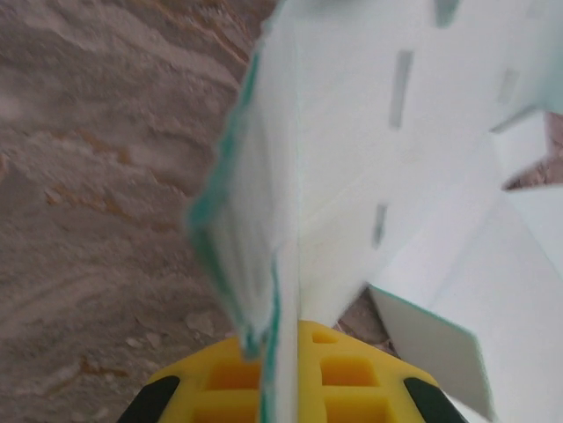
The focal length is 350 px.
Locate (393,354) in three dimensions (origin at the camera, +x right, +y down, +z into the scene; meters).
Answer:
(0.047, 0.063, 0.151)

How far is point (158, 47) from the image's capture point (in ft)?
0.461

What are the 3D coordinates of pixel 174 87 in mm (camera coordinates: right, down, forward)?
(-45, -50, 139)

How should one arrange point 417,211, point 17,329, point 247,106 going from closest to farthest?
point 17,329, point 247,106, point 417,211

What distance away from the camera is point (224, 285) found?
118 mm

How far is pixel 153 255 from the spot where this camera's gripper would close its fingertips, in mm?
56

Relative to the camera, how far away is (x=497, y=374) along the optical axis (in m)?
0.176

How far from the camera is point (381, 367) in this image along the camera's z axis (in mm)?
65

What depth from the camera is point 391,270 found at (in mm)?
164

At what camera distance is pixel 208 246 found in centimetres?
12.1

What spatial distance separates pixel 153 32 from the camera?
0.464 feet

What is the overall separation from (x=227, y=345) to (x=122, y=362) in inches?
1.96

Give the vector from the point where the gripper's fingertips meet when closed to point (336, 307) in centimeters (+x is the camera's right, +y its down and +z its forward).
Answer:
(2.0, 0.4, 5.1)

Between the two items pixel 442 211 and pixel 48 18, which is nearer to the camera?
pixel 48 18

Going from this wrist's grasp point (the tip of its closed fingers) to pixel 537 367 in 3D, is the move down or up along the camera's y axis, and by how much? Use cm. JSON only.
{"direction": "down", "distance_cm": 5.2}

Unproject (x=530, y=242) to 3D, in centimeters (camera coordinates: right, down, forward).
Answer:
(16.2, 2.0, 22.6)

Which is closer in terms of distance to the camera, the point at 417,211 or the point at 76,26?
the point at 76,26

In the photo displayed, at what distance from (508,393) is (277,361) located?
0.171m

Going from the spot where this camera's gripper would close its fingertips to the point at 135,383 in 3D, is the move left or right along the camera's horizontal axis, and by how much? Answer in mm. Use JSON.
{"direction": "left", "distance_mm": 47}

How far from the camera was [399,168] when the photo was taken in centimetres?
17.7

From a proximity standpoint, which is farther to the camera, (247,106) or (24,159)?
(247,106)

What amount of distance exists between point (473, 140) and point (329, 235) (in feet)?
0.440

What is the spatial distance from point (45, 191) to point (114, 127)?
0.032 metres

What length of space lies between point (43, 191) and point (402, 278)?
0.149 metres

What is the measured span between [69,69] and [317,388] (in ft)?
0.431

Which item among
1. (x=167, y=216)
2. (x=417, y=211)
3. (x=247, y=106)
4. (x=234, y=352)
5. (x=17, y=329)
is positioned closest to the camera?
(x=234, y=352)

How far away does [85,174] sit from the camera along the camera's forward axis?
0.375 feet
